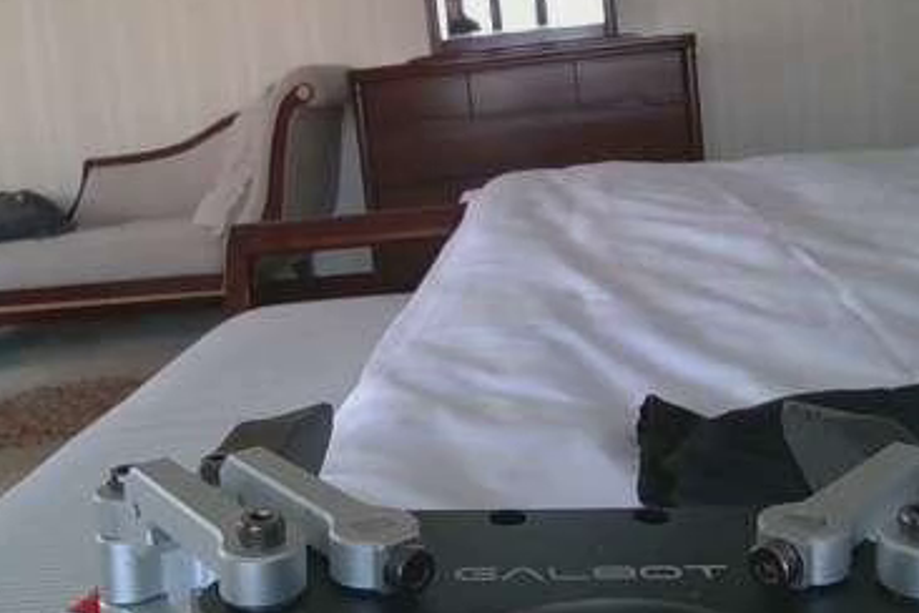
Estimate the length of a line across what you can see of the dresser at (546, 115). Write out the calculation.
Physical size ≈ 114.2 cm
Edges: (361, 138), (697, 98)
Apparent size = √((697 − 361)² + (138 − 98)²) = 338 px
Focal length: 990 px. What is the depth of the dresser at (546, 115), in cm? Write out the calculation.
Distance from the camera = focal length × physical size / apparent size = 990 × 114.2 / 338 = 334.5 cm
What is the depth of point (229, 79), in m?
3.865
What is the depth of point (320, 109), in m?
3.262
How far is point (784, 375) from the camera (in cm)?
64.5
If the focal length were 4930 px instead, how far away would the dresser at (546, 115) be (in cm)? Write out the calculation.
Distance from the camera = focal length × physical size / apparent size = 4930 × 114.2 / 338 = 1665.7 cm
